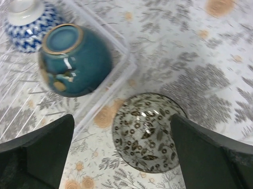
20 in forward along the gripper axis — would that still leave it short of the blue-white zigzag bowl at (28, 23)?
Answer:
No.
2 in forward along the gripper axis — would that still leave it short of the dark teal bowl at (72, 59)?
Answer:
Yes.
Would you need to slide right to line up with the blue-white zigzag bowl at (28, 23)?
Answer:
No.
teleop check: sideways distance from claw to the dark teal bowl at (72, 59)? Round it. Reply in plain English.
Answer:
The TCP must translate sideways to align with the dark teal bowl at (72, 59), by 0.07 m left.
